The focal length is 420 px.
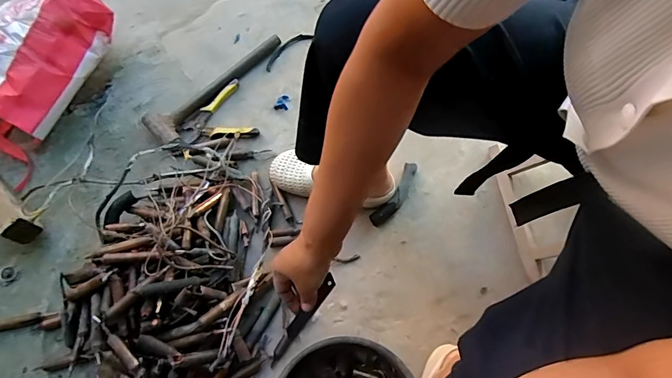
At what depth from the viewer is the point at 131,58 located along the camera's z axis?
0.98 metres

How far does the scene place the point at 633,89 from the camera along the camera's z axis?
0.23 metres

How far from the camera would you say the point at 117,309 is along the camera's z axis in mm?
670

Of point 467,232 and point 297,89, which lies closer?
point 467,232

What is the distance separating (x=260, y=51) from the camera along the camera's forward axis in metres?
0.96

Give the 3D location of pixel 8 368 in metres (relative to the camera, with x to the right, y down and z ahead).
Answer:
(-0.585, 0.321, 0.741)

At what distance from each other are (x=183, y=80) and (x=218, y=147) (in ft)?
0.66

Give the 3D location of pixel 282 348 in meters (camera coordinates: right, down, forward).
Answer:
(-0.097, 0.289, 0.754)

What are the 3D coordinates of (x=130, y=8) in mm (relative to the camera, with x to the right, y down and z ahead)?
(-525, -461, 1059)

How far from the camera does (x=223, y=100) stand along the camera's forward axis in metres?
0.93

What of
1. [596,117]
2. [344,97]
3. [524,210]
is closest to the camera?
[596,117]

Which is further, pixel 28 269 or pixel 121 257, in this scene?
pixel 28 269

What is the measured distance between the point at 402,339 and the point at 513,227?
324 millimetres

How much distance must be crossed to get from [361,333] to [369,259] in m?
0.14

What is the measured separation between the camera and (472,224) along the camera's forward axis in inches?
33.65

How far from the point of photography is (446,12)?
279mm

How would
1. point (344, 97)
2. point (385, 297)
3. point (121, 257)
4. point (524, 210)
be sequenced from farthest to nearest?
point (385, 297), point (121, 257), point (524, 210), point (344, 97)

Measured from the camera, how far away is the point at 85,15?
84.7 centimetres

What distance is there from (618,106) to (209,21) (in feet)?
3.20

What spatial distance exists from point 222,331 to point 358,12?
0.56 metres

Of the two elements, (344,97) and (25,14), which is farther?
(25,14)

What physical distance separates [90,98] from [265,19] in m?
0.45

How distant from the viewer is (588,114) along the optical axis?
282 millimetres
